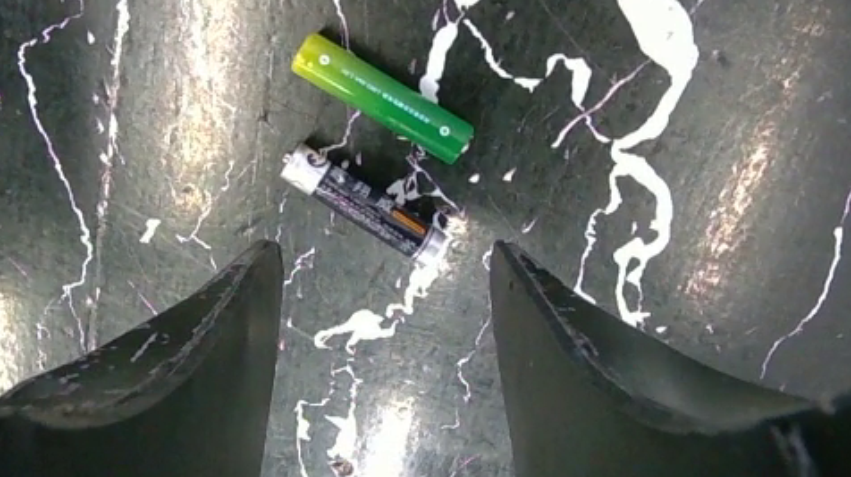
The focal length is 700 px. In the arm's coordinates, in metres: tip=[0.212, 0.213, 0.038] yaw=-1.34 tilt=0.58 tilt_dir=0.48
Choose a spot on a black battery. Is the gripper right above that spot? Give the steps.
Black battery: pixel (370, 204)
Spot straight below the gripper: (402, 229)
Offset right in the picture ≈ -0.007 m
Offset up in the picture ≈ 0.006 m
Picture right, in the arm's axes = (cos(yaw), sin(yaw)) = (cos(-1.34), sin(-1.34)) = (0.229, -0.973)
Picture up, in the arm's axes = (-sin(yaw), cos(yaw)) = (0.973, 0.229)
Move = offset right × picture right + offset up × picture up = -0.007 × (0.229, -0.973) + 0.006 × (0.973, 0.229) = (0.004, 0.008) m
New position = tip + move = (0.212, 0.213) + (0.004, 0.008) = (0.216, 0.221) m
Distance to move = √(0.004² + 0.008²) = 0.009 m
Lined up (within 0.02 m)? 0.009 < 0.02, so yes
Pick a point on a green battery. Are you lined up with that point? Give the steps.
Green battery: pixel (383, 99)
Spot straight below the gripper: (402, 229)
Offset right in the picture ≈ -0.004 m
Offset up in the picture ≈ 0.032 m
Picture right, in the arm's axes = (cos(yaw), sin(yaw)) = (cos(-1.34), sin(-1.34)) = (0.229, -0.973)
Picture up, in the arm's axes = (-sin(yaw), cos(yaw)) = (0.973, 0.229)
Move = offset right × picture right + offset up × picture up = -0.004 × (0.229, -0.973) + 0.032 × (0.973, 0.229) = (0.030, 0.011) m
New position = tip + move = (0.212, 0.213) + (0.030, 0.011) = (0.242, 0.224) m
Distance to move = √(0.030² + 0.011²) = 0.032 m
Lined up (within 0.02 m)? 0.032 ≥ 0.02, so no
